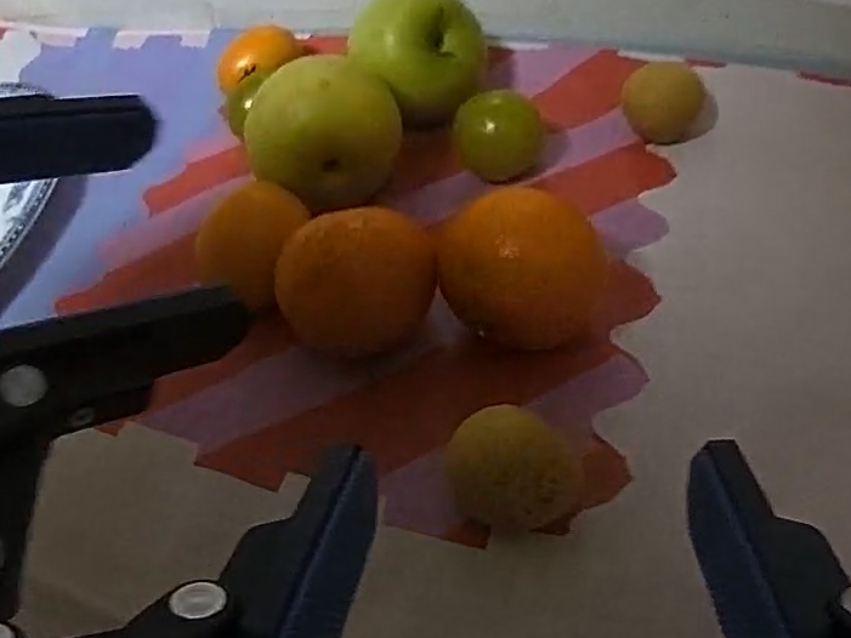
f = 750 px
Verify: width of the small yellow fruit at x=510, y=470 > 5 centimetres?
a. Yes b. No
b
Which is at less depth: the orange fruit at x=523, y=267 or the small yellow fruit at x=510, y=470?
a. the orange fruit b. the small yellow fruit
b
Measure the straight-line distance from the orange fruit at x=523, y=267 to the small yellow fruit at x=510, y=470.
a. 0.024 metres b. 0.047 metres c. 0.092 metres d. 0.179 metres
b
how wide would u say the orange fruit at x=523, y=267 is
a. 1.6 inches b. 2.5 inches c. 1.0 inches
a
